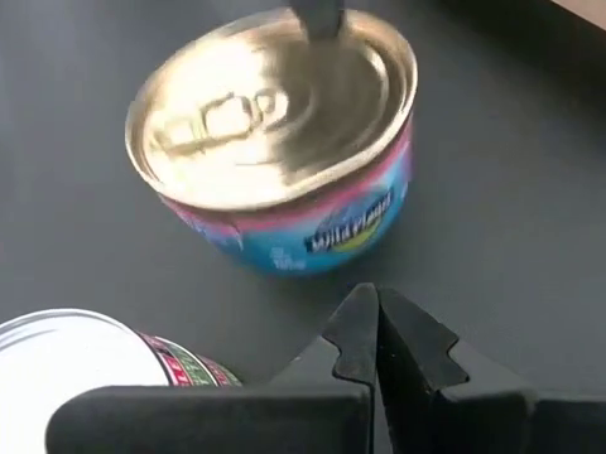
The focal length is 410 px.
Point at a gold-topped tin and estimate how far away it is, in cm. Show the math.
Pixel: (268, 111)
Edge pixels: (136, 168), (408, 45)
Size in pixels = sqrt((408 - 136)**2 + (168 - 45)**2) = 299 px
Physical size ~ 8.7 cm
Depth = focal length * physical size / size in pixels = 410 * 8.7 / 299 = 11.9 cm
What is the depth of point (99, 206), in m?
0.214
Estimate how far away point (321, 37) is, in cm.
13.7
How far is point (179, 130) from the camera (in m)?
0.123
